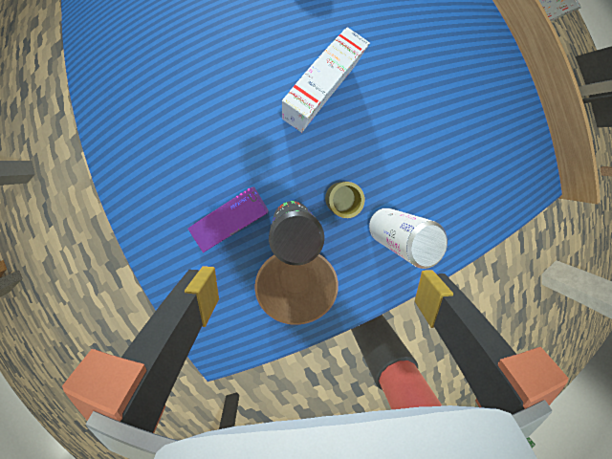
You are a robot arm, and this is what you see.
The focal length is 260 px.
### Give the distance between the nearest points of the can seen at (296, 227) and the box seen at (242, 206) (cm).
0.9

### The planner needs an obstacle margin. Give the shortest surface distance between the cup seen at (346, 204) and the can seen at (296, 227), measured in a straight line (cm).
2.6

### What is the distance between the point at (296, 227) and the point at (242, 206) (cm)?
11.6

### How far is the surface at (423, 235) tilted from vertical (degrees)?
89

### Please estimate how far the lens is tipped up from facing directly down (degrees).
12

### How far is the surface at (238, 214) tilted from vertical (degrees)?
90

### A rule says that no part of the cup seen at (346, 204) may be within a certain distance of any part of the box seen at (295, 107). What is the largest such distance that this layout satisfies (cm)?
8.5

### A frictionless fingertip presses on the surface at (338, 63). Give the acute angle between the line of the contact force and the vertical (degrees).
0

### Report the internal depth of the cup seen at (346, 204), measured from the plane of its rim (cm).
3.3

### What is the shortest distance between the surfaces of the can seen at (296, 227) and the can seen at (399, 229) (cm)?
8.8

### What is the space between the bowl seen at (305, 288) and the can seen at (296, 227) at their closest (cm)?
0.6

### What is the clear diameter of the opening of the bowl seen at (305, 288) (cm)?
10.8

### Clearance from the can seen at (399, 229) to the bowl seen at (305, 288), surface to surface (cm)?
7.4

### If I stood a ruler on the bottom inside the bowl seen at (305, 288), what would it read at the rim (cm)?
3.9

